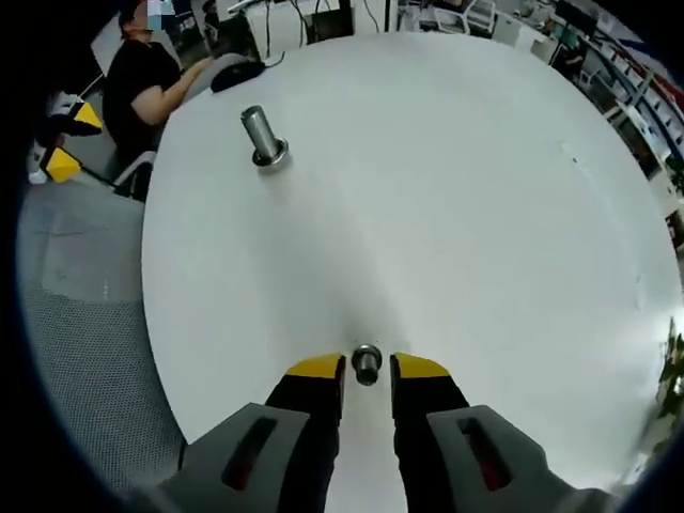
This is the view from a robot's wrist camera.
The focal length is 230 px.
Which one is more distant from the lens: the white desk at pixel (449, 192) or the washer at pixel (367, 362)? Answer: the white desk
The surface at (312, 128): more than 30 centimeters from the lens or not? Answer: no
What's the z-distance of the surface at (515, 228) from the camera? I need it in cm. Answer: about 16.8 centimeters
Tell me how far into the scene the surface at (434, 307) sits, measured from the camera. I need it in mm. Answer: about 153 millimeters
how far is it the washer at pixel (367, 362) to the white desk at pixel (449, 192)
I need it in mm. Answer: about 151 millimeters
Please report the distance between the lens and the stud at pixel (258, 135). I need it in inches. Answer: about 6.1 inches
